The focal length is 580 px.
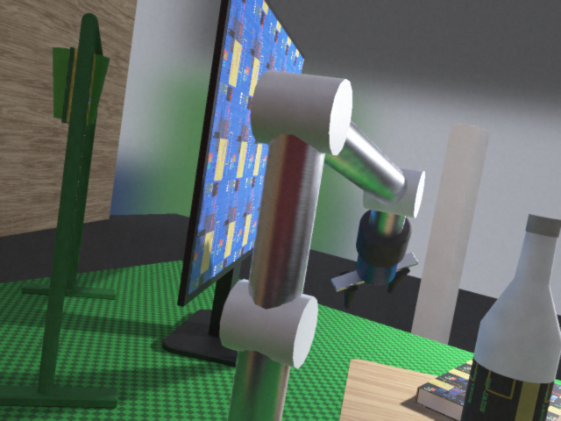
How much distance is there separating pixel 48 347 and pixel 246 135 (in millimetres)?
364

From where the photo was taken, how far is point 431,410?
80.3cm

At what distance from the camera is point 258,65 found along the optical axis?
784 mm

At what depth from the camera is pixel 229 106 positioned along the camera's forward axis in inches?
26.50

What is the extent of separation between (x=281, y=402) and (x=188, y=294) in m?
0.218

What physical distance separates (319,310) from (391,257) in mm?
493

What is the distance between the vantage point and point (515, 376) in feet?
1.752

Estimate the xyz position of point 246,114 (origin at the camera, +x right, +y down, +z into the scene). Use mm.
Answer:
(-45, -128, 769)

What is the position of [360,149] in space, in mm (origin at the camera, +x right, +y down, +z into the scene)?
(71, -54, 508)

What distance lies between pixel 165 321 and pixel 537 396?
0.631 m

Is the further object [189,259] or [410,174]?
[410,174]

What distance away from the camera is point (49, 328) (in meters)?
0.638

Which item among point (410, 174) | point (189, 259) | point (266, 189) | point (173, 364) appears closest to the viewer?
point (266, 189)

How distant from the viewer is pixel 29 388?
25.74 inches

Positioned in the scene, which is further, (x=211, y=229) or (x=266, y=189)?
(x=211, y=229)

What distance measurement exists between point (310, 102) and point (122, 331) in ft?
2.058

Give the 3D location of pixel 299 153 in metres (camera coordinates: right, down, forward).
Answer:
(0.014, -0.042, 0.425)

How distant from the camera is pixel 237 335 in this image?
44.6cm

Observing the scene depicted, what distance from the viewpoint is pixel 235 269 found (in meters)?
0.928

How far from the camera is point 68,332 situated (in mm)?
870

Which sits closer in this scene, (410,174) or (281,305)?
(281,305)

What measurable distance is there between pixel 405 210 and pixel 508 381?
222mm

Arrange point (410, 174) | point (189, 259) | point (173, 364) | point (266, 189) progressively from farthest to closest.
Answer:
point (173, 364)
point (410, 174)
point (189, 259)
point (266, 189)
